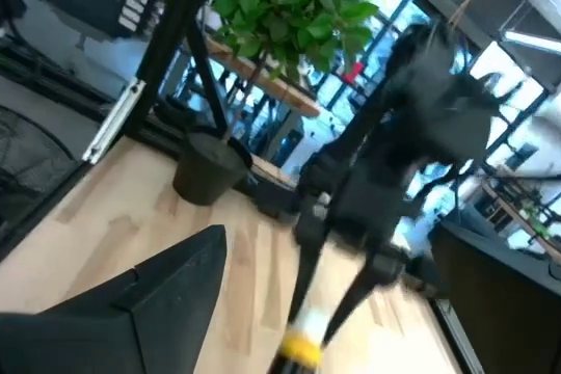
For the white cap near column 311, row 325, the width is 2.5 centimeters.
